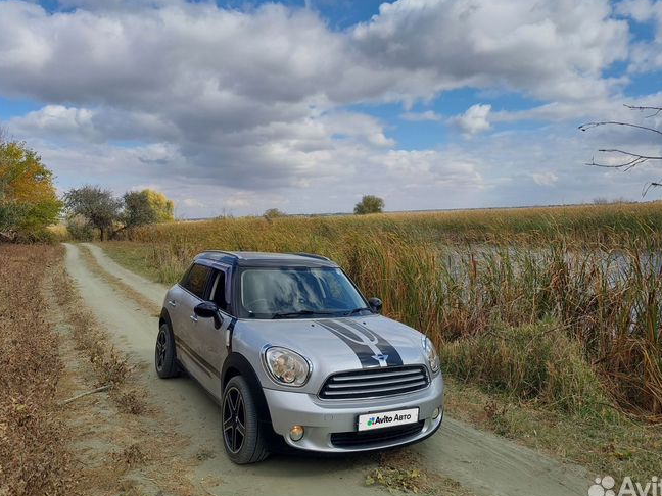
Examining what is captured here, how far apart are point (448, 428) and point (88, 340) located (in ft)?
19.0

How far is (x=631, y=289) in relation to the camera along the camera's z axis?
6.30m

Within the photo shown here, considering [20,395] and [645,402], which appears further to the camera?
[645,402]

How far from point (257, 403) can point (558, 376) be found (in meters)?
3.65

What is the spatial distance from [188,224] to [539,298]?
27788mm

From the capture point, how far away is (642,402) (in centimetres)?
575

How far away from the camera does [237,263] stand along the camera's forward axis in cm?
522

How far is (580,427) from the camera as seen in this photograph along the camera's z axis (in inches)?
198

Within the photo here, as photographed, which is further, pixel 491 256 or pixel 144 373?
pixel 491 256

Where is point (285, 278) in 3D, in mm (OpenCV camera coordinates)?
(-473, 313, 5192)

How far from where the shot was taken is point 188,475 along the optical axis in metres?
3.94

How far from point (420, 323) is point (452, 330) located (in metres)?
0.51

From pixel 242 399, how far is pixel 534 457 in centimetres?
260

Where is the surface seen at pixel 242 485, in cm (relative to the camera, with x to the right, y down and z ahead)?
(-66, 178, 377)

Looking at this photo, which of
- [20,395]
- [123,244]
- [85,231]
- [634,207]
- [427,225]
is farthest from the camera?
[85,231]

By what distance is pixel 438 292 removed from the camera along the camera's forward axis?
8053 millimetres

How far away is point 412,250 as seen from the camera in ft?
29.7

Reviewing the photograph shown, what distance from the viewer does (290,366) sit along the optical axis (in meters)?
3.82

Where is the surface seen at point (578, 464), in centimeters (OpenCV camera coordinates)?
(211, 185, 430)

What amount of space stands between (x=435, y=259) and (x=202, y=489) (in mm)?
5822

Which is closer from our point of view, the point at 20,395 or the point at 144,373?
the point at 20,395

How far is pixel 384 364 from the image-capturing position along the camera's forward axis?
12.7ft

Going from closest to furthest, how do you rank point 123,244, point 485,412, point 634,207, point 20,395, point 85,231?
point 20,395
point 485,412
point 634,207
point 123,244
point 85,231
